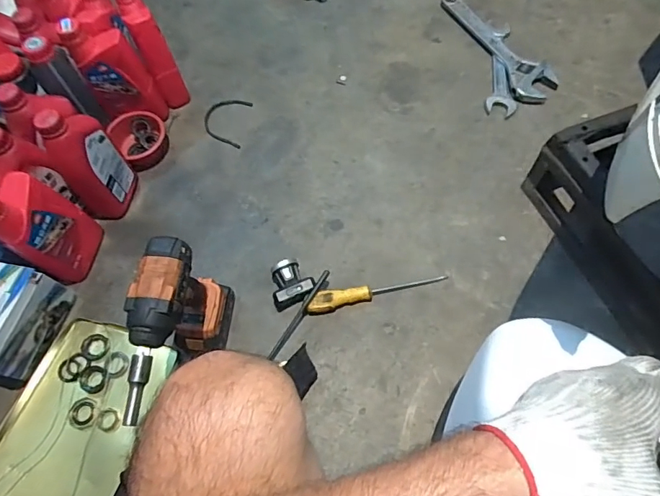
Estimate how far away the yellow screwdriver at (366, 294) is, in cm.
75.6
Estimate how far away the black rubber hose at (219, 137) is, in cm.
95.6
